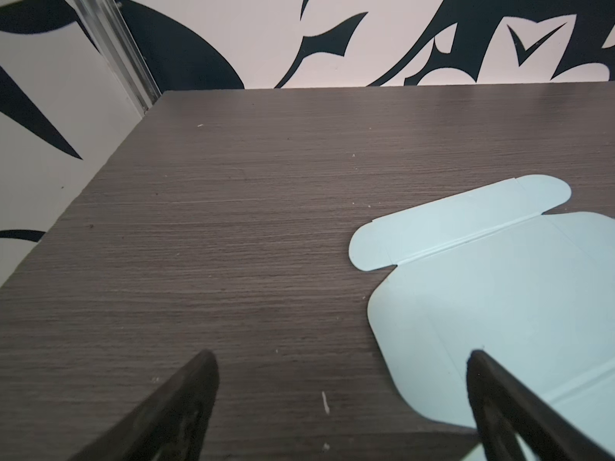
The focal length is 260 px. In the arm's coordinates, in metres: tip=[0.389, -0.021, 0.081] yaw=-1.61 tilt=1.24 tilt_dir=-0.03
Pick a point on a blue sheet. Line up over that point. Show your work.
Blue sheet: at (520, 299)
Where the gripper would land: (339, 409)
Gap right in the picture ≈ 0.127 m
Gap up in the picture ≈ 0.057 m
Picture right, in the arm's axes = (cos(yaw), sin(yaw)) = (cos(-1.61), sin(-1.61)) = (-0.039, -0.999)
Picture up, in the arm's axes = (-sin(yaw), cos(yaw)) = (0.999, -0.039)
Move = gap right × picture right + gap up × picture up = 0.127 × (-0.039, -0.999) + 0.057 × (0.999, -0.039) = (0.052, -0.129) m
New position = tip + move = (0.389, -0.021) + (0.052, -0.129) = (0.441, -0.150) m
Distance to move = √(0.052² + (-0.129)²) = 0.139 m
Lined up to begin with (within 0.02 m)? 0.139 ≥ 0.02, so no
